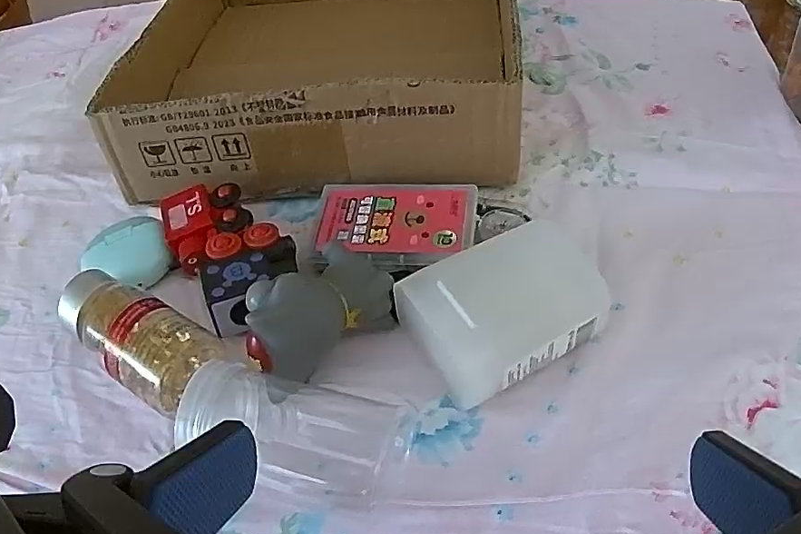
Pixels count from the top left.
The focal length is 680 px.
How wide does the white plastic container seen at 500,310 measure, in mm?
87 mm
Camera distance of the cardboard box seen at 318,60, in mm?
469 mm
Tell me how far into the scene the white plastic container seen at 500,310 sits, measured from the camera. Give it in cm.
29.3 cm
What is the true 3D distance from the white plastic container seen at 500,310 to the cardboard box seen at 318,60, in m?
0.276 m
